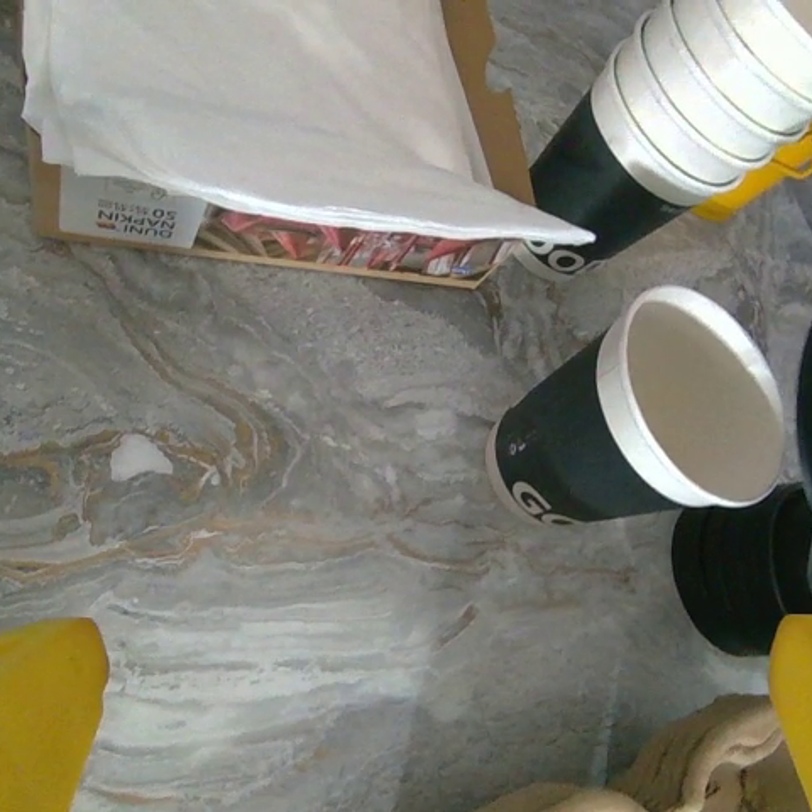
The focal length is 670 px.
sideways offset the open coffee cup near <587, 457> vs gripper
Right by 5.9 cm
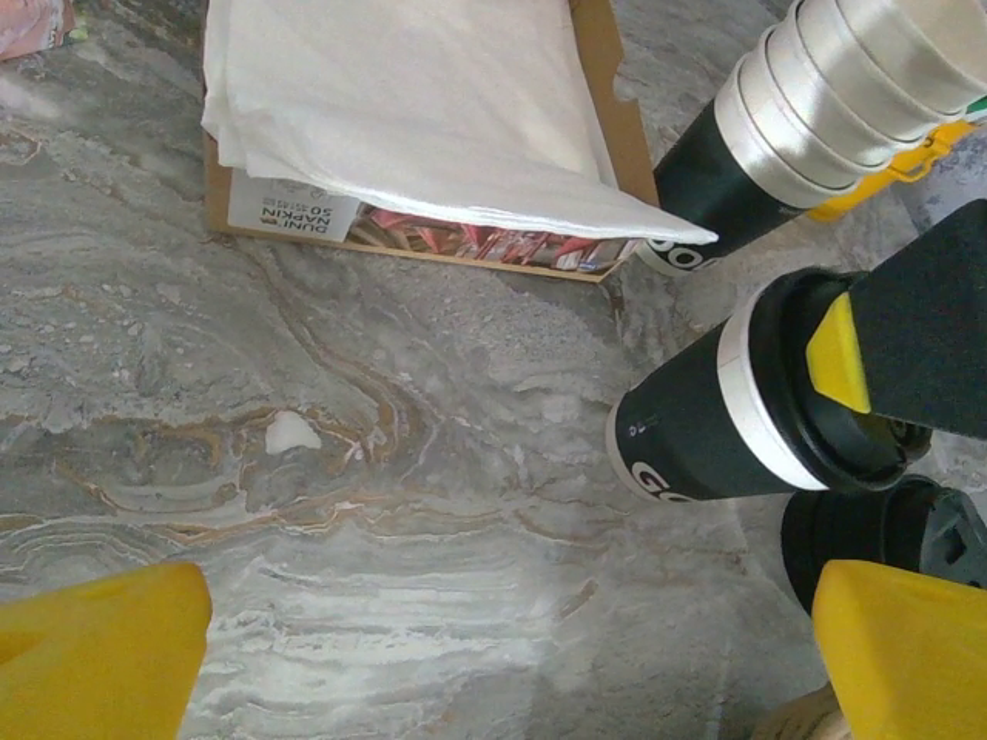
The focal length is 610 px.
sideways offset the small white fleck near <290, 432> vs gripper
Left by 8.9 cm
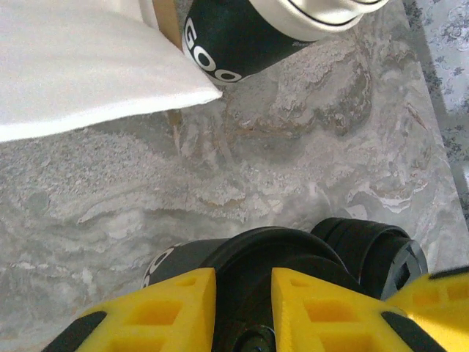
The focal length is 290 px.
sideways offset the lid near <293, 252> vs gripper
Right by 2.0 cm
